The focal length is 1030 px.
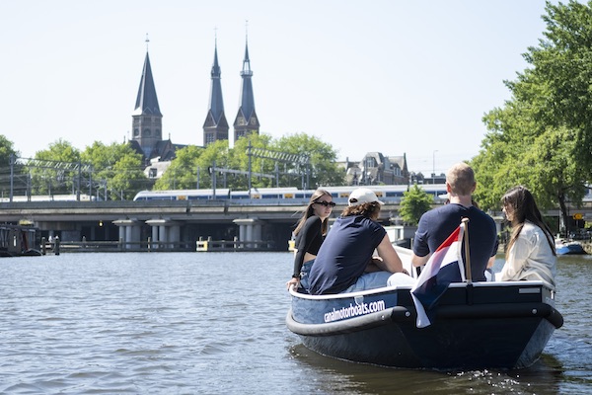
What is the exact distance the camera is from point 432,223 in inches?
410

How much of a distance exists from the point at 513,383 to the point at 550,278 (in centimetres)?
139

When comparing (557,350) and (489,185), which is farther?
(489,185)

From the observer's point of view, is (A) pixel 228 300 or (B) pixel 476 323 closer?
(B) pixel 476 323

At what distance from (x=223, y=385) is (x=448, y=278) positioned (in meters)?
2.58

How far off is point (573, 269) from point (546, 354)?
24.5 meters

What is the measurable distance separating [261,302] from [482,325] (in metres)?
12.2

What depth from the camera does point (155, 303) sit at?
73.0ft

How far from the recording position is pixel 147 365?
12141 millimetres

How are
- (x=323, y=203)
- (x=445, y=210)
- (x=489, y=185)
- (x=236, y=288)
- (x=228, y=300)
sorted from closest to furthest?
1. (x=445, y=210)
2. (x=323, y=203)
3. (x=228, y=300)
4. (x=236, y=288)
5. (x=489, y=185)

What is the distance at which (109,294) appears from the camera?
25859 mm

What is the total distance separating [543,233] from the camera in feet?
35.9

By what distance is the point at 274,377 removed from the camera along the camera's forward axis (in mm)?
11258

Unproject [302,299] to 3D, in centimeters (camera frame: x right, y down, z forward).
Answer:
(8, 125, 1264)

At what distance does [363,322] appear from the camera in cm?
1094

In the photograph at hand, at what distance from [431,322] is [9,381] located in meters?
4.47

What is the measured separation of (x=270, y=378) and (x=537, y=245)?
319cm

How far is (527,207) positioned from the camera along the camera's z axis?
11.0 m

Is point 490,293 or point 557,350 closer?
point 490,293

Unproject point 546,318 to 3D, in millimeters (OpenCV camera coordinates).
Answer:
(2562, 1238, 10578)

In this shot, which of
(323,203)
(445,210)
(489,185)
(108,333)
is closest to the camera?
(445,210)

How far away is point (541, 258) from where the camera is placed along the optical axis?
11.0 metres

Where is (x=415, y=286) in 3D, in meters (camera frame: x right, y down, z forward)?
(1.20, 0.89, 10.32)
